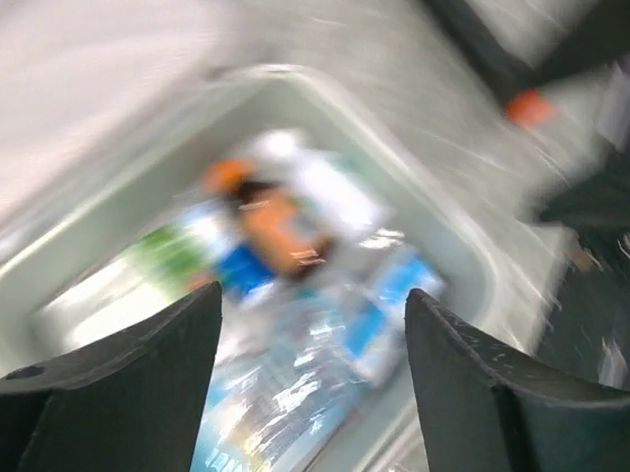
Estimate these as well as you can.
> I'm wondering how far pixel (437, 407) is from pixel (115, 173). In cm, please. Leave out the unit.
22.8
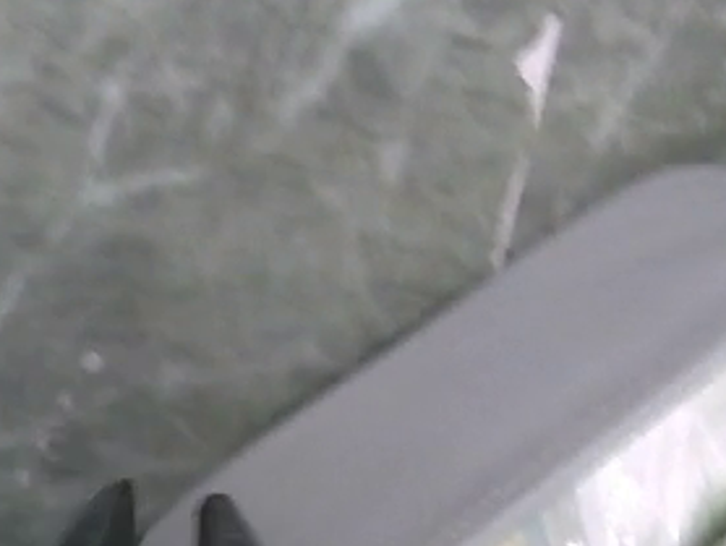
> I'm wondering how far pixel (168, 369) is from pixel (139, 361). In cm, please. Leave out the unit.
0.7
